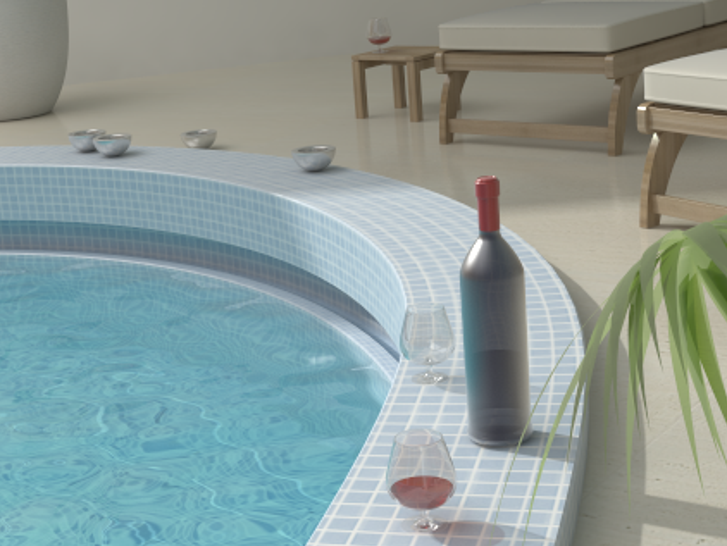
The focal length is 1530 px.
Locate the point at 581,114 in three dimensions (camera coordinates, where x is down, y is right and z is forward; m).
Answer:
(-0.60, 0.82, 5.91)

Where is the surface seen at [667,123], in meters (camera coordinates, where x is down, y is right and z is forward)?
(-0.39, 0.78, 4.01)

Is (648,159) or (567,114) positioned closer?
(648,159)

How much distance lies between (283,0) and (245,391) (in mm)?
4661

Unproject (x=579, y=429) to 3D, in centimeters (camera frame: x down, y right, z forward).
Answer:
(26, 35, 255)

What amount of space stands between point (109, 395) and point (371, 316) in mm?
822

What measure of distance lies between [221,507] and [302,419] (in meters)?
0.52

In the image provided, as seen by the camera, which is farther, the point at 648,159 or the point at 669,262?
the point at 648,159

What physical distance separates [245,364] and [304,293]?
2.20ft

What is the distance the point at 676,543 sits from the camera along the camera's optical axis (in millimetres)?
2308

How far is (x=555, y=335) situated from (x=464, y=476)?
2.35ft

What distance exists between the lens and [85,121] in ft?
22.2

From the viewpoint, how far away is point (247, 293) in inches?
187

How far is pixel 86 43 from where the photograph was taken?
8019 millimetres

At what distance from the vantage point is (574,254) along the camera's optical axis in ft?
12.9

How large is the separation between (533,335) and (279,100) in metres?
3.99

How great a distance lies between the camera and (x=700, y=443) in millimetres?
2676

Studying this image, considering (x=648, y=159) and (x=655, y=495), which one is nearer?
(x=655, y=495)

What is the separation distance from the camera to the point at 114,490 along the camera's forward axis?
10.8ft

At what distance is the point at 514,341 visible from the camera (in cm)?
245

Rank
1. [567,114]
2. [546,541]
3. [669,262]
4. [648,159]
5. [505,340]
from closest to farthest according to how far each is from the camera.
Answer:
[669,262] < [546,541] < [505,340] < [648,159] < [567,114]

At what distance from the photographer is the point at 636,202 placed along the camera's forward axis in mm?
4441

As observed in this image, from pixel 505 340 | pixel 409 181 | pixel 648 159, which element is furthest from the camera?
pixel 409 181
